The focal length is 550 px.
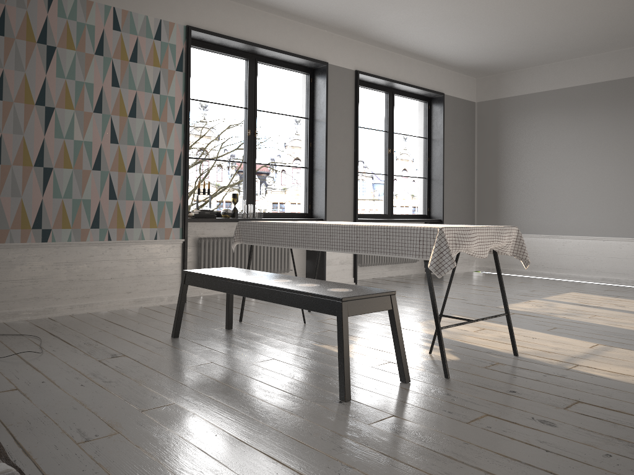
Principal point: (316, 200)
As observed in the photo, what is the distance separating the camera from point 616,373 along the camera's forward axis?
297 centimetres

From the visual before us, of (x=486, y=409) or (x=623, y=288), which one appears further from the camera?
(x=623, y=288)

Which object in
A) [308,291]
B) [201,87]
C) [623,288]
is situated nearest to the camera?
[308,291]

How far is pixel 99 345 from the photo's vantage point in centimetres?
345

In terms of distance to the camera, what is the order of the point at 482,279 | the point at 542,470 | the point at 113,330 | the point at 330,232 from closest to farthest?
the point at 542,470 → the point at 330,232 → the point at 113,330 → the point at 482,279

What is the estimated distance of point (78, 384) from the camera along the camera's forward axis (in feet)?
8.79

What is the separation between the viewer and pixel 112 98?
4.74 metres

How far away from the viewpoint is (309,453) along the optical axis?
193 centimetres

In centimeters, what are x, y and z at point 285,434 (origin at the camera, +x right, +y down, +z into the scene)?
(-12, 90, 209)

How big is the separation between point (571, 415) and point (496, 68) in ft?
21.3

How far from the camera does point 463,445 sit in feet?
6.61

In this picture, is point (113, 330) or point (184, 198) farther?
point (184, 198)

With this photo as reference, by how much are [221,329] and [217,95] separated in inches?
1530

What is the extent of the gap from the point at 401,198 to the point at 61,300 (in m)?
52.1

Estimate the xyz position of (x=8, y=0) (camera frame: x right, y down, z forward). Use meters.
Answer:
(-2.37, -1.53, 4.20)

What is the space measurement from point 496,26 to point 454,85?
6.46 feet

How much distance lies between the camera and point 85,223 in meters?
4.57

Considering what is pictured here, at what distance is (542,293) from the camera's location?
238 inches

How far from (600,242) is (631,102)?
1.81 metres

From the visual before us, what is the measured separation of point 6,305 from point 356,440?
329 cm

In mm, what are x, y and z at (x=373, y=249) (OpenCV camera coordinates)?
(325, 287, 3178)

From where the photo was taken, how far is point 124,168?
15.7 ft

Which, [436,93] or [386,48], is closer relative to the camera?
[386,48]
